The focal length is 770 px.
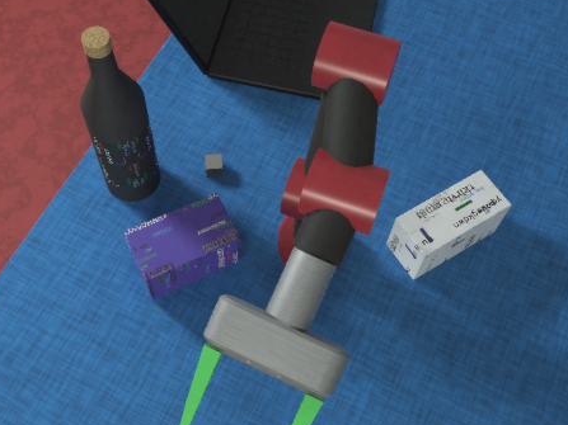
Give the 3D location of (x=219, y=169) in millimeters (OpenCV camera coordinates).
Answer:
(-89, -59, 1050)

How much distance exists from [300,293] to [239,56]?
0.51 metres

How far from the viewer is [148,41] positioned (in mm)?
2241

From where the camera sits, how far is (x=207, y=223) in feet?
3.15

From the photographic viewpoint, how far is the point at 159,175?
3.453 feet

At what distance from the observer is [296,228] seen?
3.119 feet

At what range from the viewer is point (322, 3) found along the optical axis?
1.21m

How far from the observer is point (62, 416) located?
911 mm

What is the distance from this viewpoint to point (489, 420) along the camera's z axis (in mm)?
932

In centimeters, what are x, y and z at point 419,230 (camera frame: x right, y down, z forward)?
(16.7, 2.2, 95.5)

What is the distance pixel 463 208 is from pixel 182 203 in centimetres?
37.1

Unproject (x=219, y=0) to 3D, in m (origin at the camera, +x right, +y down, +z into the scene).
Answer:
(-0.099, -0.325, 1.163)

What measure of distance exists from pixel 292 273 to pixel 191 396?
0.16 meters

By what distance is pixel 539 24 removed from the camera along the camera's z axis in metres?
1.22

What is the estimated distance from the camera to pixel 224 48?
45.52 inches

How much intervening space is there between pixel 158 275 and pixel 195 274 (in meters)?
0.06
